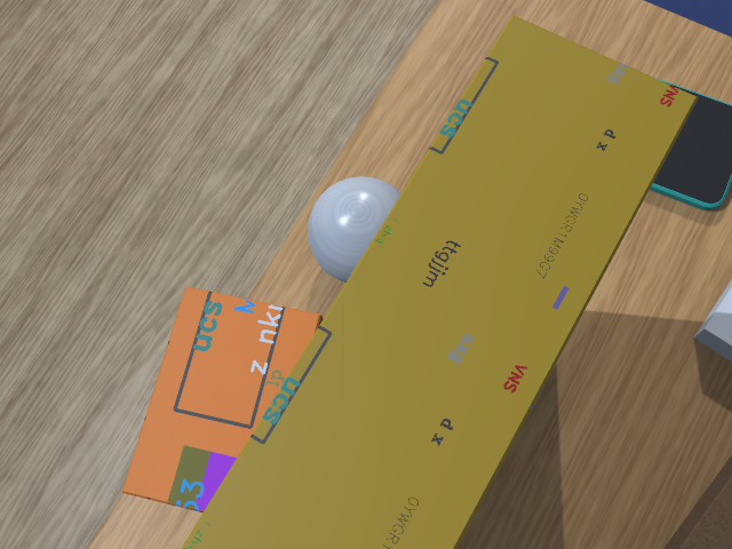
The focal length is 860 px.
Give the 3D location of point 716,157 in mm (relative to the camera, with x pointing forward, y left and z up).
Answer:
(552, -226, 75)

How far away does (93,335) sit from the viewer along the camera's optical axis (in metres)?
1.468

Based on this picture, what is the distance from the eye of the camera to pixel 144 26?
5.447ft

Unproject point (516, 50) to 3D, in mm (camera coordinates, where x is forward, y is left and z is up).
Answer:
(255, -45, 66)

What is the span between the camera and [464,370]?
225mm

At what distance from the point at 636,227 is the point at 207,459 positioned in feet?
1.069

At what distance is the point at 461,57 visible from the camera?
0.598 meters

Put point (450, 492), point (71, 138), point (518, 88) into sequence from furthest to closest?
point (71, 138) > point (518, 88) > point (450, 492)

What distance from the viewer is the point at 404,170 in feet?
1.882

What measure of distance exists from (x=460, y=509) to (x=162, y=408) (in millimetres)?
186

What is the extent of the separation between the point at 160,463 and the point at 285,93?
4.278ft

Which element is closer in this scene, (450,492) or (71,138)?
(450,492)

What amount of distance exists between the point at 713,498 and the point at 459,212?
312 millimetres

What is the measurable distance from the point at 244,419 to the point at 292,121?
4.137 ft

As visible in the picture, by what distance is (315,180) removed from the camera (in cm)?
153.1

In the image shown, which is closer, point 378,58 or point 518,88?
point 518,88

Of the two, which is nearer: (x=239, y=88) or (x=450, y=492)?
(x=450, y=492)

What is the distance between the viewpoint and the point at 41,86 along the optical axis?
5.362ft

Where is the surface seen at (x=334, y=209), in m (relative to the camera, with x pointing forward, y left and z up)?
(0.499, 0.018, 0.038)

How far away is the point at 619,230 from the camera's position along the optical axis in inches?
9.23

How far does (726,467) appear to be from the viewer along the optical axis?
489 mm

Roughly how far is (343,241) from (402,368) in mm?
273

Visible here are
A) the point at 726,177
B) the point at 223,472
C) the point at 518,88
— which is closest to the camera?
the point at 518,88
